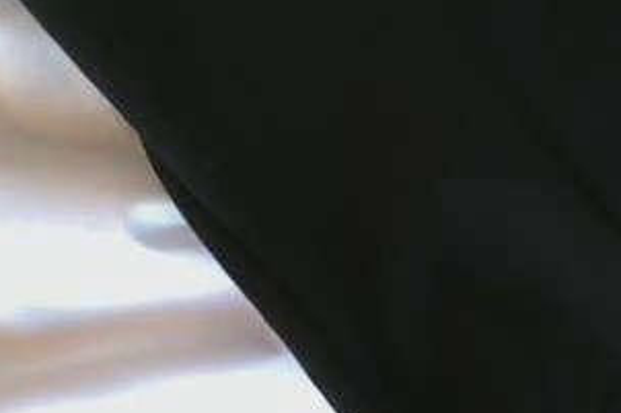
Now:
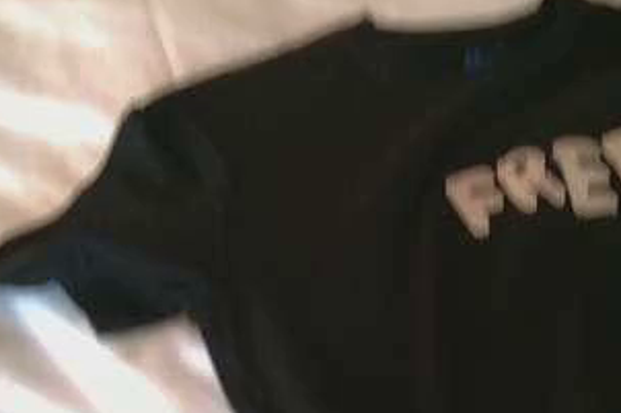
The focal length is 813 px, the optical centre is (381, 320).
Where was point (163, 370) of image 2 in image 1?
out of view
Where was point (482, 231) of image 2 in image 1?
out of view
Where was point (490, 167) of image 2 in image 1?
out of view
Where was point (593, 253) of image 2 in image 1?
out of view
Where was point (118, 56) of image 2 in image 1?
out of view
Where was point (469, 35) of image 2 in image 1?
out of view
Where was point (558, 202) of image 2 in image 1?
out of view
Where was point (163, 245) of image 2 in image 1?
out of view
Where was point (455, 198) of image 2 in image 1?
out of view
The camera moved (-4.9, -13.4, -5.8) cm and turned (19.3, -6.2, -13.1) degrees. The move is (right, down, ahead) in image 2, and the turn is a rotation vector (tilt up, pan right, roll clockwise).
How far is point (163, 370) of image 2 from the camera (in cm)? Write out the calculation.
In image 1: out of view, so can't triangulate
Estimated depth ≈ 43.9 cm
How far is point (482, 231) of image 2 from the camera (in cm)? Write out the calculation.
In image 1: out of view, so can't triangulate
Estimated depth ≈ 47.1 cm
